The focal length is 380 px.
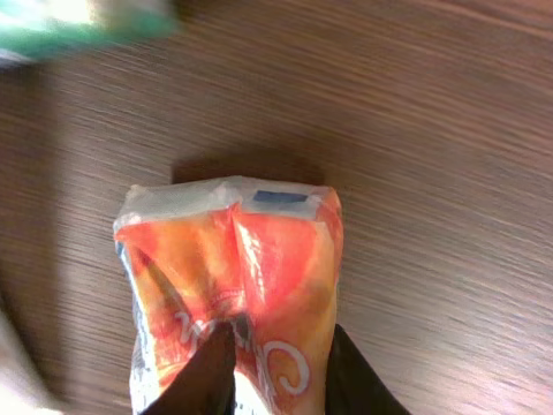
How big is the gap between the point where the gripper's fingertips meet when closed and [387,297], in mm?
31

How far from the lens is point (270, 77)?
8.6cm

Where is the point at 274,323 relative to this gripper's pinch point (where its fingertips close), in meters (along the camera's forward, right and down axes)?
(-0.020, 0.000, -0.011)

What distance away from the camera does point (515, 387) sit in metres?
0.100

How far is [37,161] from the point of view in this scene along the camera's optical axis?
0.100 meters

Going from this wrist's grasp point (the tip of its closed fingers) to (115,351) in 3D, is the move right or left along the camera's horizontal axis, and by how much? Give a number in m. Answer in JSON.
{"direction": "left", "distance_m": 0.049}

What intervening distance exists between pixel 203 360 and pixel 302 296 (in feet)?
0.075

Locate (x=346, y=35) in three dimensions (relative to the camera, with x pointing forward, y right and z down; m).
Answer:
(0.081, 0.015, -0.038)

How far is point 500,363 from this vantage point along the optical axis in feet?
0.322

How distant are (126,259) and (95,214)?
0.95 inches

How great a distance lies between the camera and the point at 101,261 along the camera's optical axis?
106 mm

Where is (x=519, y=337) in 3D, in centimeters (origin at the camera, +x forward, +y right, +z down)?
(9.5, 6.2, 3.3)

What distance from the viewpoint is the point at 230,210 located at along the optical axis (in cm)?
7.8

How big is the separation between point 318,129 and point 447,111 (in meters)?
0.029

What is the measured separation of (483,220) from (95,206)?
10.0cm

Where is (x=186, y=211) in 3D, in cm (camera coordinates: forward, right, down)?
(8.1, -2.0, 0.1)

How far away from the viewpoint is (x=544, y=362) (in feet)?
0.317

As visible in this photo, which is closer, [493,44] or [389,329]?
[493,44]

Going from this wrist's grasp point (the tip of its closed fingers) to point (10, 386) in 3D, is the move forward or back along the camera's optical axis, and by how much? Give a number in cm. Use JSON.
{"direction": "forward", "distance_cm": 2.1}

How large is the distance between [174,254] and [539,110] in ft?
0.281

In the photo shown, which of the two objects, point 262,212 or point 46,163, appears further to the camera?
point 46,163

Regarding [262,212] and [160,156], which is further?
[160,156]

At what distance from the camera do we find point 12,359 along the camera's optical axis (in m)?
0.117

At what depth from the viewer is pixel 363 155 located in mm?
88

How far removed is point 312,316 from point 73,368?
0.091m
